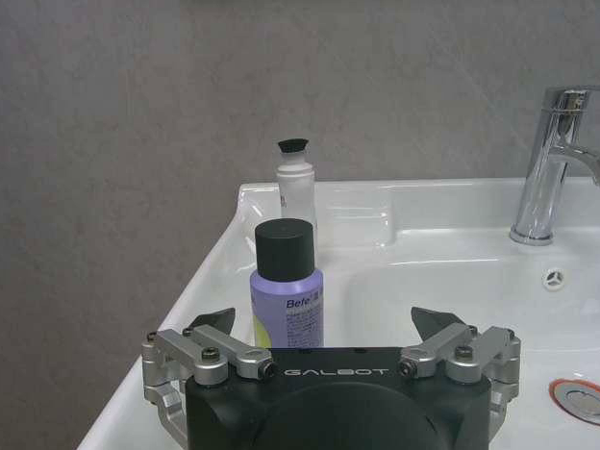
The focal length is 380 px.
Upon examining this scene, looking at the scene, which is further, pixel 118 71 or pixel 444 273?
pixel 118 71

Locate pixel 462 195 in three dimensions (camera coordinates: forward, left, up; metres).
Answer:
(0.531, -0.230, 0.041)

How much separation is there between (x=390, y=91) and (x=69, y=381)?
0.767 meters

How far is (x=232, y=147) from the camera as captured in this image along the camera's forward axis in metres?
0.548

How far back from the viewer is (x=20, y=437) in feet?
2.573

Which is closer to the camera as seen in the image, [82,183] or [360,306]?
[360,306]

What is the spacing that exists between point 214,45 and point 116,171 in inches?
9.27

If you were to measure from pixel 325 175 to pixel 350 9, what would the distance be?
21.7 centimetres

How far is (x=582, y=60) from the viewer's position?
48.9cm

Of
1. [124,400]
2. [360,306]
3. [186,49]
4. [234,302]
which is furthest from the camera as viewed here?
[186,49]

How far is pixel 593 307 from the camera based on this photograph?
0.457 meters

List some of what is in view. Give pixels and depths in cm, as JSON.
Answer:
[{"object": "black cap", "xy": [285, 251], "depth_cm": 19.6}, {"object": "chrome tap", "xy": [548, 165], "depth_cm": 45.1}]

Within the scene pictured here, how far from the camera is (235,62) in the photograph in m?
0.508

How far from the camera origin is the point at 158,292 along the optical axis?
0.639 m

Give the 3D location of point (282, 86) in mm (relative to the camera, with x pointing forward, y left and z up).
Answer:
(515, 24, 188)

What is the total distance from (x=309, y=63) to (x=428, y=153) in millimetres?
206

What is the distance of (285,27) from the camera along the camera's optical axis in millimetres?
491

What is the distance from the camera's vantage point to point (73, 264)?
0.630 metres
